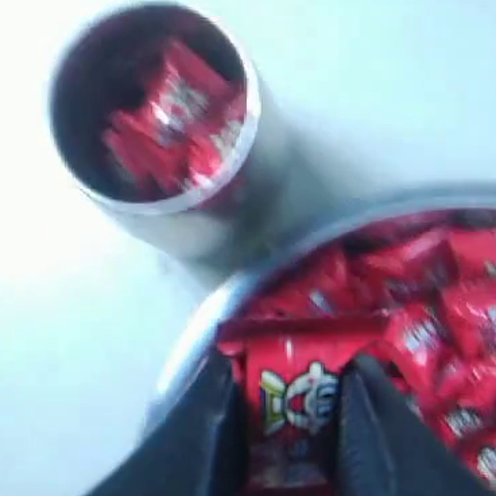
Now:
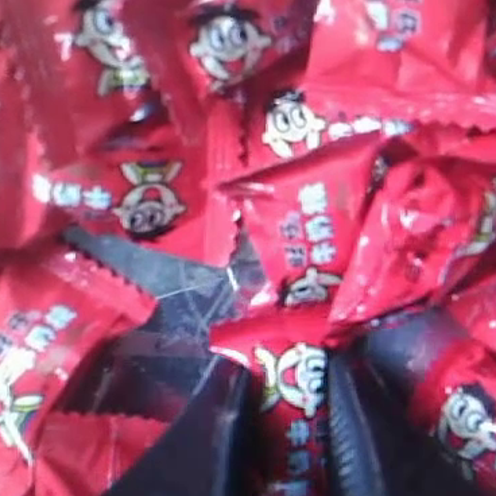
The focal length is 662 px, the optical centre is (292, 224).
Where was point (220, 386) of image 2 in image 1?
on the gripper
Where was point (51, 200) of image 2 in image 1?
hidden
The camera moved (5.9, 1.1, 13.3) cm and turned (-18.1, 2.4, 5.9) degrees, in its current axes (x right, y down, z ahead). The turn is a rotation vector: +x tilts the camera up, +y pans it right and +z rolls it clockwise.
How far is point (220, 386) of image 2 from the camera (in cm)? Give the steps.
Match in image 1: it moves with the camera, so can't triangulate
Depth ~ 10.1 cm
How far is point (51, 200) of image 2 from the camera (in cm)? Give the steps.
Match in image 1: hidden, so can't triangulate
Depth ~ 11.1 cm
